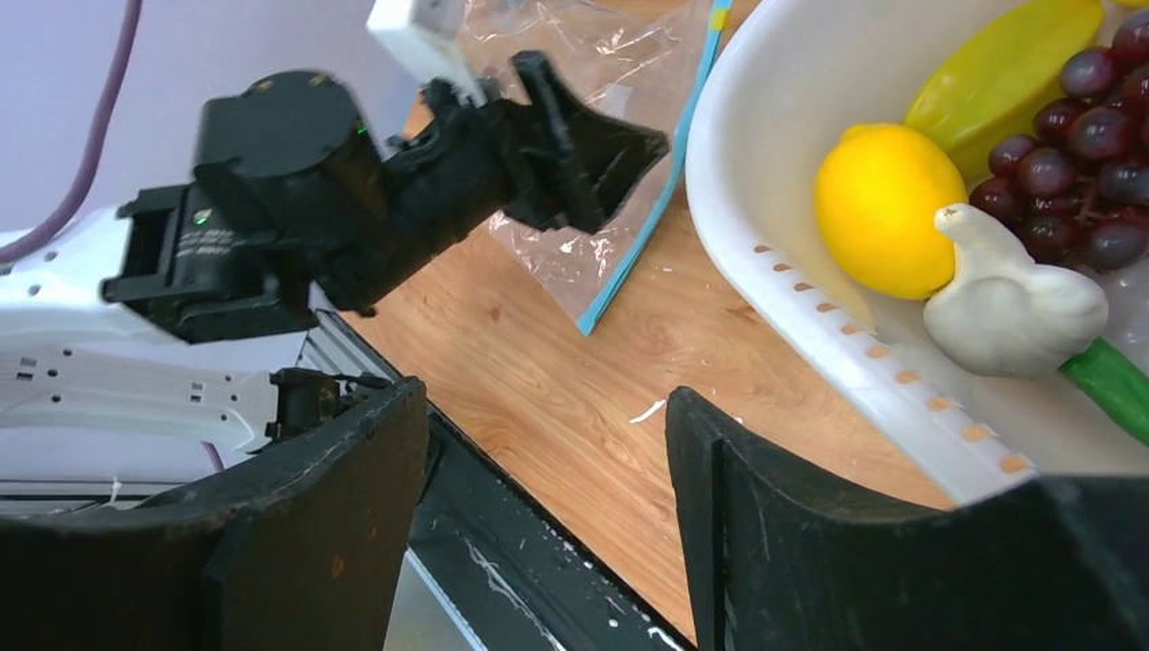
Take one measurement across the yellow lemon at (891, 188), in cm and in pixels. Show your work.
Physical size ~ 7.5 cm
Edge pixels: (874, 289), (902, 126)
Size in pixels = sqrt((902 - 874)**2 + (289 - 126)**2) = 165 px
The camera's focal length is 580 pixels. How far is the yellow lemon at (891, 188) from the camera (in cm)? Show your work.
Depth = focal length * physical size / size in pixels = 580 * 7.5 / 165 = 26.4 cm
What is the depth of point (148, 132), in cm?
65.6
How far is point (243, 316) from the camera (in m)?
0.289
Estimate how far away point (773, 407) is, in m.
0.356
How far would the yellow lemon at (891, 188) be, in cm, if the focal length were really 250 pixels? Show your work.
Depth = focal length * physical size / size in pixels = 250 * 7.5 / 165 = 11.4 cm
